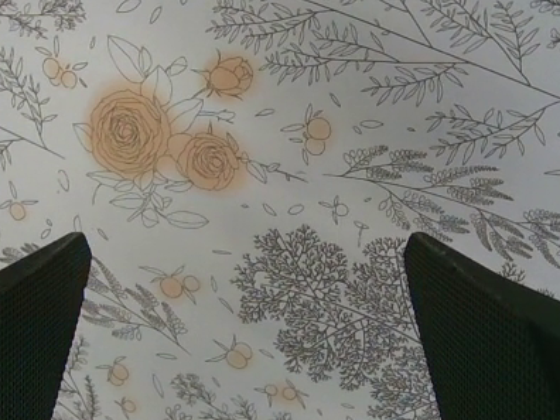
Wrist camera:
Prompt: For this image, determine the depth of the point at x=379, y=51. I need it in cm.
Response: Roughly 22.3 centimeters from the viewpoint.

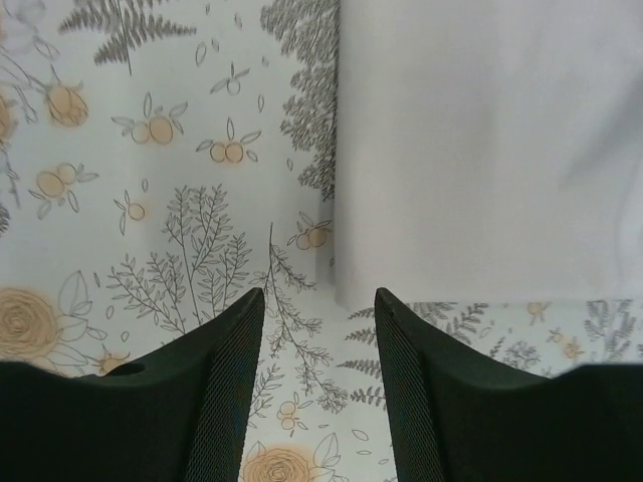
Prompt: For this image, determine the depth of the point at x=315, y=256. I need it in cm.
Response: Roughly 21.5 centimeters from the viewpoint.

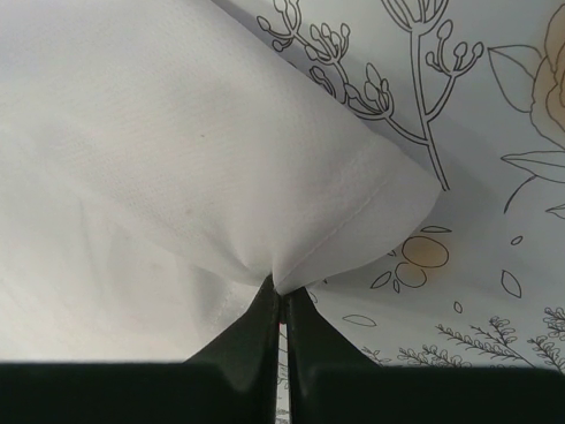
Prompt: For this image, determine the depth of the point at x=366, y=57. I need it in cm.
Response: Roughly 10.3 centimeters from the viewpoint.

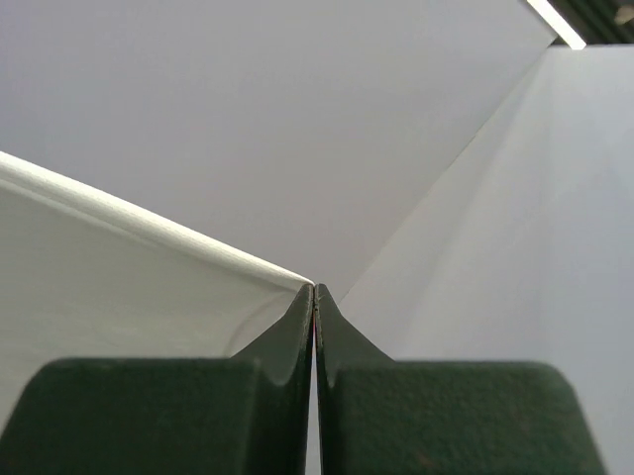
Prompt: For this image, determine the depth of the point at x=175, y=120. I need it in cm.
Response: Roughly 59.8 centimeters from the viewpoint.

